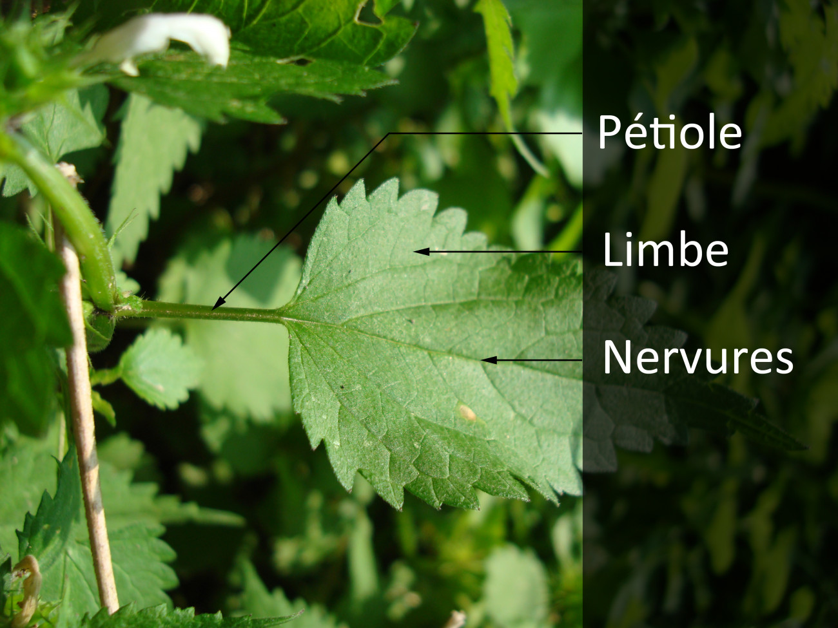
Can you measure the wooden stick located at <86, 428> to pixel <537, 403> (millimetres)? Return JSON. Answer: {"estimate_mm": 84}
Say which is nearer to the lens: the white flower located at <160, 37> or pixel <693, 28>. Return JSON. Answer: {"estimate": "white flower located at <160, 37>"}
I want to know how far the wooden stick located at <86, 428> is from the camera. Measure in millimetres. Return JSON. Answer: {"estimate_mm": 163}
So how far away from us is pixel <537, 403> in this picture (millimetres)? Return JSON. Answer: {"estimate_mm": 185}
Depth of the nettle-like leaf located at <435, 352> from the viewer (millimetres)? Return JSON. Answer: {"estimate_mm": 183}
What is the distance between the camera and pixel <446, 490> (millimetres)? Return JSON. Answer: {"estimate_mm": 175}
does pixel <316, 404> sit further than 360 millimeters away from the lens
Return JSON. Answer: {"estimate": false}
